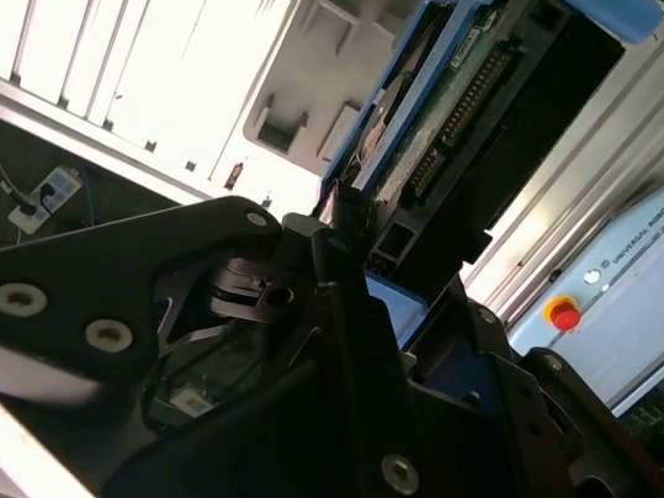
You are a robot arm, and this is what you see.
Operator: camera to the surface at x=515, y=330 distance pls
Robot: 53.5cm.
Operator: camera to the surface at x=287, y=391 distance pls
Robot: 7.9cm.
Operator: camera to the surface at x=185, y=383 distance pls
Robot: 166.0cm.
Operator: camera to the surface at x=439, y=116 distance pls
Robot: 12.4cm.
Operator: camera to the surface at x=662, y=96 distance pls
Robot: 45.1cm.
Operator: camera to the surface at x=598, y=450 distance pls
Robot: 9.9cm.
